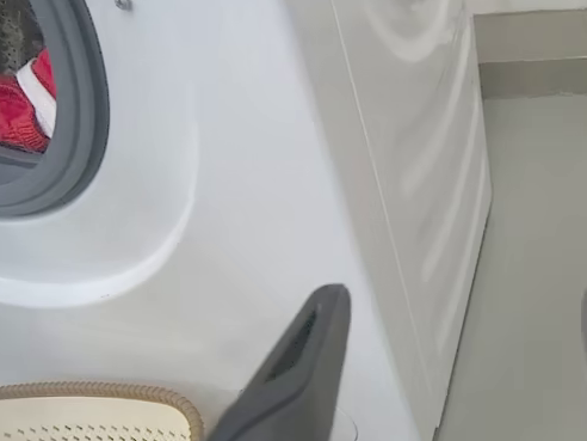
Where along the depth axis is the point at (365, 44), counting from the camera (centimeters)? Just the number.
35.9
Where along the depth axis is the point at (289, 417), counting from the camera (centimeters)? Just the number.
7.4
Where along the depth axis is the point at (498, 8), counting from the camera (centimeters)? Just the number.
109.5
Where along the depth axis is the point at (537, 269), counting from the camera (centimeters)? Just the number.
66.4
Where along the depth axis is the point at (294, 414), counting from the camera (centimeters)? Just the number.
7.5
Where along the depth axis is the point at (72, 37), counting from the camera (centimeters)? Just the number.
35.8
